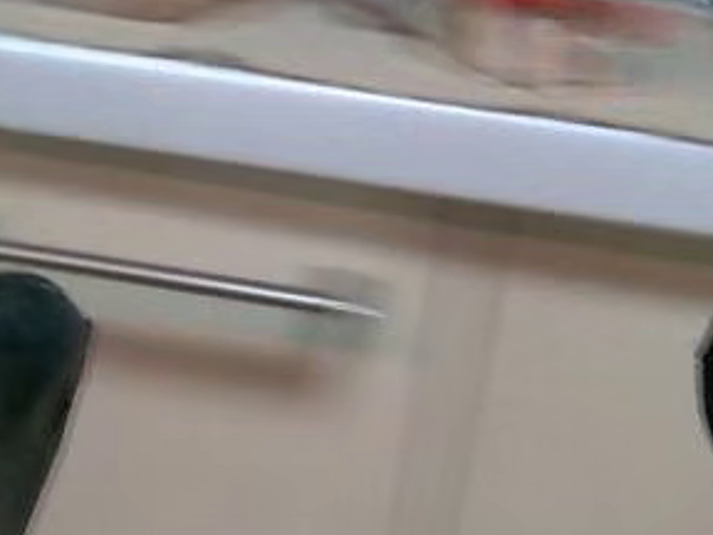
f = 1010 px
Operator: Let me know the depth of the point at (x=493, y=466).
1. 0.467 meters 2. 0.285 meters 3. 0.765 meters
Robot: 1. 0.467 meters
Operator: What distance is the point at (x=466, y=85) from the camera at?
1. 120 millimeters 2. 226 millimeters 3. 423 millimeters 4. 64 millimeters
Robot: 3. 423 millimeters
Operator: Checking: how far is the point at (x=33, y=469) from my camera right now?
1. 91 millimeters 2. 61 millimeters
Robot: 1. 91 millimeters
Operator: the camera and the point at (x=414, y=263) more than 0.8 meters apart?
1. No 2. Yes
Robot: 1. No
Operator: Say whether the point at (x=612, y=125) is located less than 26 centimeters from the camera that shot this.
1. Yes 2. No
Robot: 2. No
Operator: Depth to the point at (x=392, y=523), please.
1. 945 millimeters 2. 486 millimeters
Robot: 2. 486 millimeters
